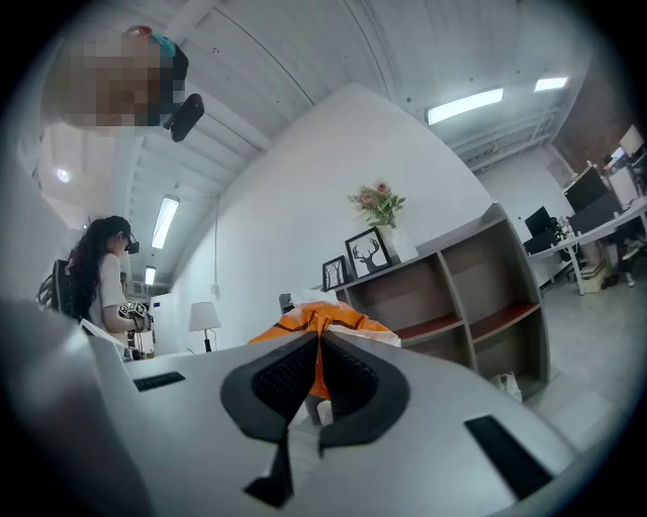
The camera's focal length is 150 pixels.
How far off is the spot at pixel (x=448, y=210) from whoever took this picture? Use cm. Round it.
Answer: 47 centimetres
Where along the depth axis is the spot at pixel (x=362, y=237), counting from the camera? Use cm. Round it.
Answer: 64 centimetres
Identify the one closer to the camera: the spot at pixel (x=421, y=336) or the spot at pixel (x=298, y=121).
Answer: the spot at pixel (x=421, y=336)
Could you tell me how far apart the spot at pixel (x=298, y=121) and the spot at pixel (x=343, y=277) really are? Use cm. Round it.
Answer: 157 centimetres
